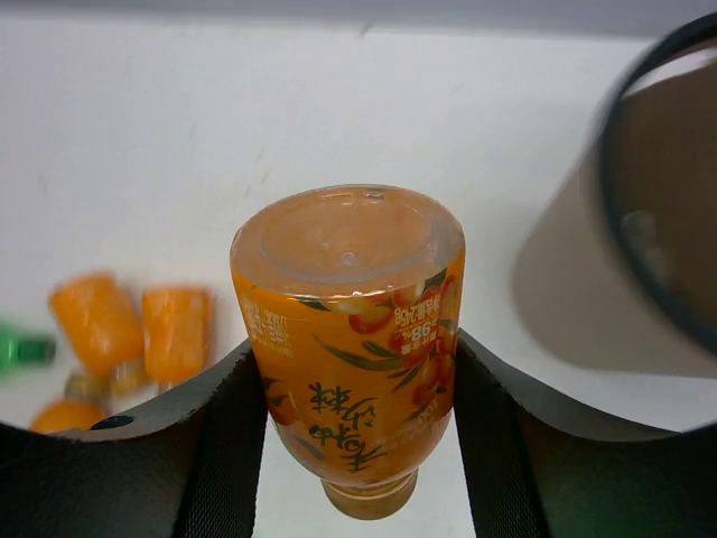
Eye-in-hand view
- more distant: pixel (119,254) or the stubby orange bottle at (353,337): Pixel (119,254).
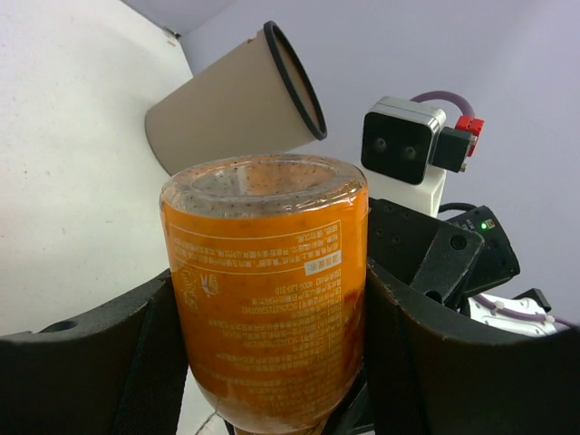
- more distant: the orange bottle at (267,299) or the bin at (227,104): The bin.
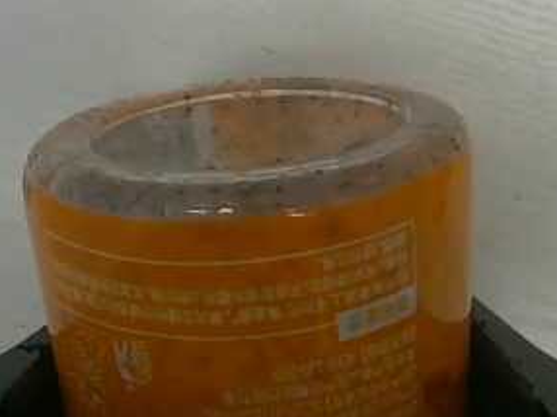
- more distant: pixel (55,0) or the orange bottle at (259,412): Pixel (55,0).
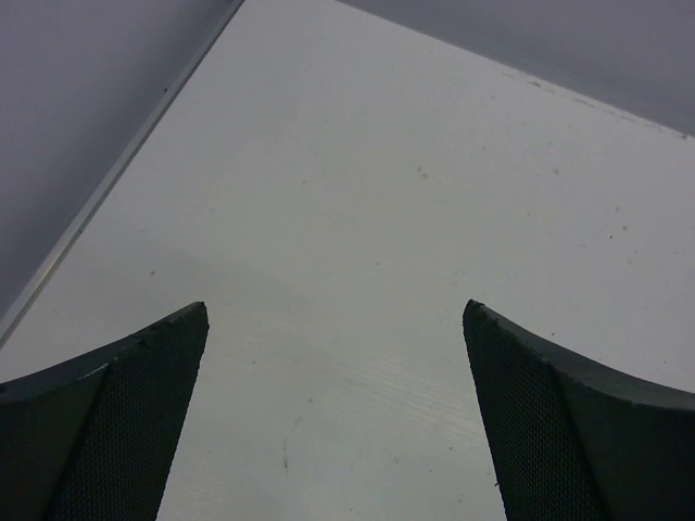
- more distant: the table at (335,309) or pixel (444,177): Pixel (444,177).
